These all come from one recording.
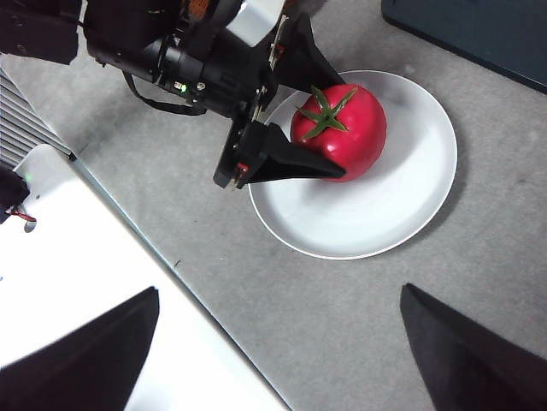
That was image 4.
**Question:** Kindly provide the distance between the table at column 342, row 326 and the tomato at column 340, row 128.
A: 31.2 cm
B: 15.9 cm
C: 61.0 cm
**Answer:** B

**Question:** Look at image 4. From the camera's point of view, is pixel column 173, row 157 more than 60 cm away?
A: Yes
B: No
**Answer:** B

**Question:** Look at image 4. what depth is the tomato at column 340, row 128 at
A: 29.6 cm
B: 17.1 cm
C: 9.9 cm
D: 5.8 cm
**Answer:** A

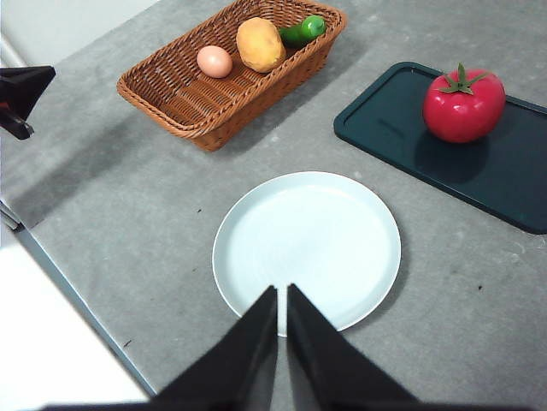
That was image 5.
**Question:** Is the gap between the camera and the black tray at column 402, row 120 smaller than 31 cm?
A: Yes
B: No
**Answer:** B

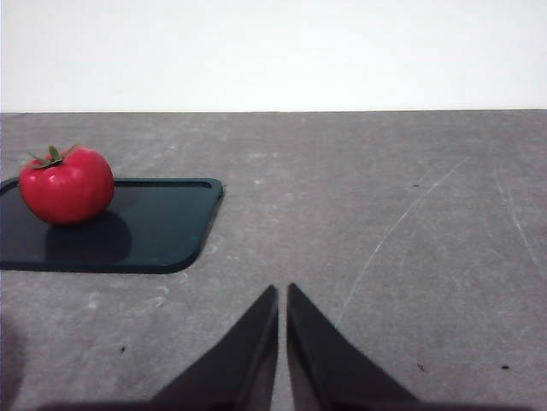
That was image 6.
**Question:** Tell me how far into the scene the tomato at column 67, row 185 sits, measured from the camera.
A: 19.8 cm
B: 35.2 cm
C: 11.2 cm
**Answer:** B

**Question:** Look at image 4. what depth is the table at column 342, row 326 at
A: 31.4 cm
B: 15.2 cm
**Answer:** A

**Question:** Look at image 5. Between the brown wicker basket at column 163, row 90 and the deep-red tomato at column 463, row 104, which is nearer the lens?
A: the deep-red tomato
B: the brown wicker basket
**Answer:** A

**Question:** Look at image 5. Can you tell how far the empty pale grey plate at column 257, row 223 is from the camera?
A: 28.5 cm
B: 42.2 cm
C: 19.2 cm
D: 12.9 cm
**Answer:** B

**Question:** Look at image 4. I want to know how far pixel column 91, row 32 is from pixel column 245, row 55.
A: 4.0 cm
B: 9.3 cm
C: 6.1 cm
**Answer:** B

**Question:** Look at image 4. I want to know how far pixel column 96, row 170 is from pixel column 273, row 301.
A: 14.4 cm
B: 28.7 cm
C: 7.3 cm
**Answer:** B

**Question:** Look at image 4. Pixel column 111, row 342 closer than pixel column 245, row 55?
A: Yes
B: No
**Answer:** A

